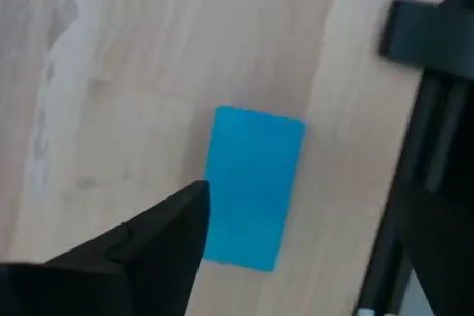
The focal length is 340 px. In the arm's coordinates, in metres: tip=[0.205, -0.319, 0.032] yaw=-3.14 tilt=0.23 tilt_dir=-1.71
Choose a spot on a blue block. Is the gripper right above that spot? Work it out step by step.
Blue block: at (255, 188)
Going straight down, the gripper lands at: (294, 180)
Error right in the picture ≈ -0.014 m
Error up in the picture ≈ -0.004 m
Picture right, in the arm's axes = (cos(yaw), sin(yaw)) = (cos(-3.14), sin(-3.14)) = (-1.000, -0.002)
Picture up, in the arm's axes = (-sin(yaw), cos(yaw)) = (0.002, -1.000)
Move = error right × picture right + error up × picture up = -0.014 × (-1.000, -0.002) + (-0.004) × (0.002, -1.000) = (0.014, 0.004) m
Target = tip + move = (0.205, -0.319) + (0.014, 0.004) = (0.219, -0.315) m
Distance to move = √(0.014² + 0.004²) = 0.015 m
Lined up (within 0.02 m)? 0.015 < 0.02, so yes
